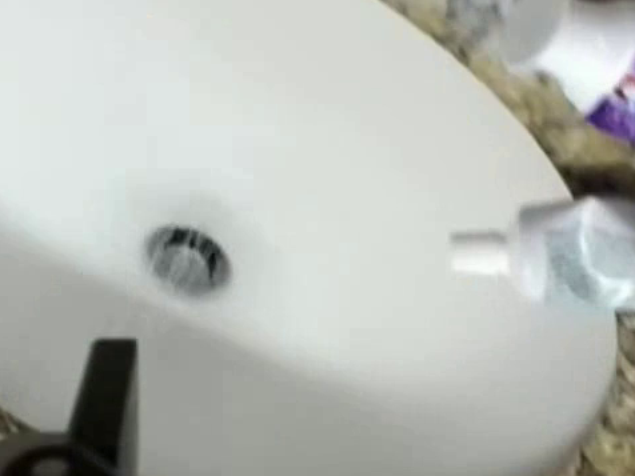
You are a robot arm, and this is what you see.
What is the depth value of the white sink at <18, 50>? Depth: 0.404m.
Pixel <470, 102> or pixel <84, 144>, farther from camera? Pixel <84, 144> lies farther out.
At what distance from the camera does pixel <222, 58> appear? That's 0.380m.
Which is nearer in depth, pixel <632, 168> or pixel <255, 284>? The nearer one is pixel <632, 168>.
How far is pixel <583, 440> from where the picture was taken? About 0.444m.
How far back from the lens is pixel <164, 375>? 0.512m, roughly.
